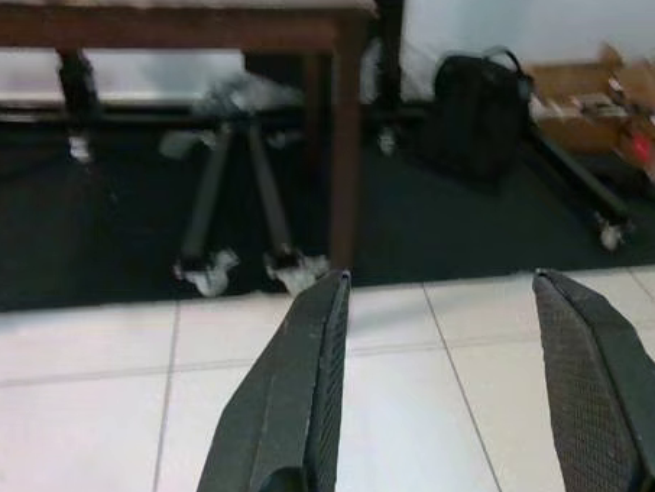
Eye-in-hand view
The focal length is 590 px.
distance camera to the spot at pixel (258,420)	0.074 m.
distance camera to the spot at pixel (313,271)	1.210 m.
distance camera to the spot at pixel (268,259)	1.198 m.
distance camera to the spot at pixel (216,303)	1.230 m.
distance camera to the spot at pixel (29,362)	1.106 m.
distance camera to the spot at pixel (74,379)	1.076 m.
